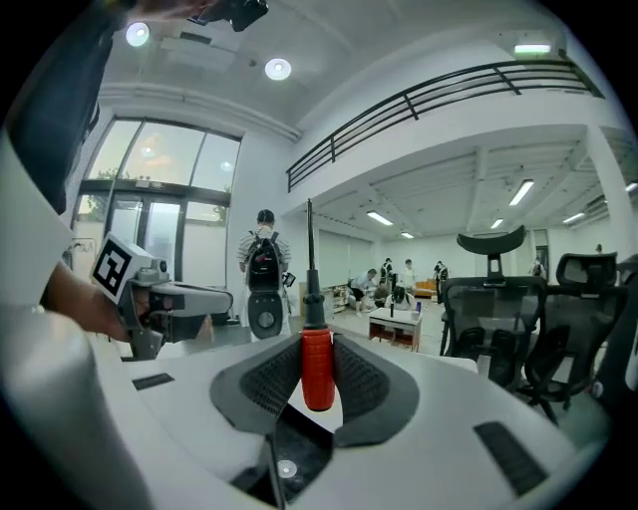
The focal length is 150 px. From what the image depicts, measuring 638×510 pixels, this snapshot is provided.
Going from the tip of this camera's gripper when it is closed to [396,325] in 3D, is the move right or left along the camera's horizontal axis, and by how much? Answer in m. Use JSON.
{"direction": "right", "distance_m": 0.907}

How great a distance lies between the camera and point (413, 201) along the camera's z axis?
303.0 cm

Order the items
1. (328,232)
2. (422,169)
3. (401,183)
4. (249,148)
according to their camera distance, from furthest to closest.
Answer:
(328,232) → (249,148) → (401,183) → (422,169)

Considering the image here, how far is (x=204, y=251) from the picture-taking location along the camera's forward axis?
2714 mm

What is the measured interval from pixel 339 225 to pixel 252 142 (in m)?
3.422

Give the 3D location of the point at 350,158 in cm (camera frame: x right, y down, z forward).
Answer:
(46.5, -152.3, 200.2)

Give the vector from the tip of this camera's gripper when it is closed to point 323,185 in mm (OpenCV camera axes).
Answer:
(75, -1334, 2346)

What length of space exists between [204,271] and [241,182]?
2069mm

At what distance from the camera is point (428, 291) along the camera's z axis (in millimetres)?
5154

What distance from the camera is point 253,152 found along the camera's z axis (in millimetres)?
2998

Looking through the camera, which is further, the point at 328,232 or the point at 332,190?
the point at 328,232

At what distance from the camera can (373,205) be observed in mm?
3409

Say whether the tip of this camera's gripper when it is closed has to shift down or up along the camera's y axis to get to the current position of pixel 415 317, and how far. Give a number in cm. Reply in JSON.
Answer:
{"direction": "down", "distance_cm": 60.2}

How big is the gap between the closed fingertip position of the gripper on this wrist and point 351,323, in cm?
388.1

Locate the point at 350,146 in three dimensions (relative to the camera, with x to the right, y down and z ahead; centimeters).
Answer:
(51.8, -190.0, 216.3)

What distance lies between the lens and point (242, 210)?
9.645 feet

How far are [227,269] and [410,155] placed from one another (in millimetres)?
3544

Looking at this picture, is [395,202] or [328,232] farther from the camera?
[328,232]

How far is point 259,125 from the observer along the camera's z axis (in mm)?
2979

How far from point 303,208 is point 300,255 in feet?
4.114

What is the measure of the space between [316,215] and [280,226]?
1.193 metres

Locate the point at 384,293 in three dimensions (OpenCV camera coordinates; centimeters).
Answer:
(189.7, 99.2, 416.4)

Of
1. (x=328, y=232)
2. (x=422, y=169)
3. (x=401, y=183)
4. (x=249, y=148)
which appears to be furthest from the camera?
(x=328, y=232)

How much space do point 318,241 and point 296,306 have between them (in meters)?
1.901

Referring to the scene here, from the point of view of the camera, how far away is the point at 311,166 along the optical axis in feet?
9.768

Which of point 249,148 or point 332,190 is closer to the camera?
point 332,190

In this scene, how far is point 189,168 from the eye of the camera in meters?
2.326
